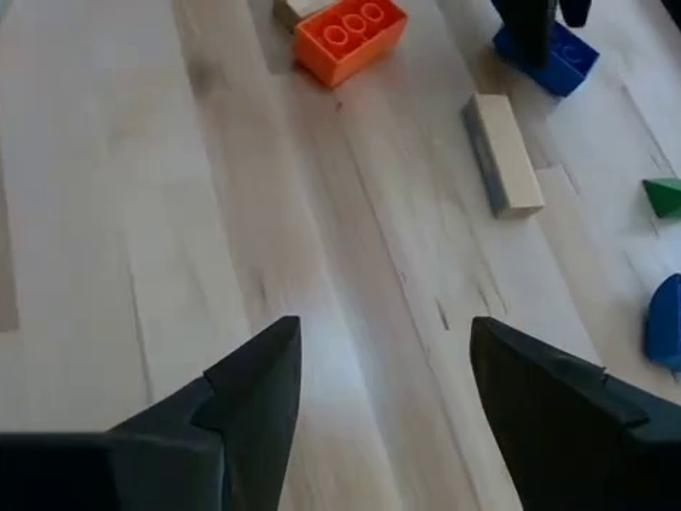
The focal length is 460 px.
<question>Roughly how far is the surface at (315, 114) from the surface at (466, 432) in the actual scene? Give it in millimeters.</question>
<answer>181</answer>
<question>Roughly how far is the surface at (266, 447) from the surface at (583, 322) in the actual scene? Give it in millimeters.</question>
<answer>224</answer>
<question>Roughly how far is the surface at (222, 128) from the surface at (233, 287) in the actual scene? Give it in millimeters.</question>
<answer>86</answer>
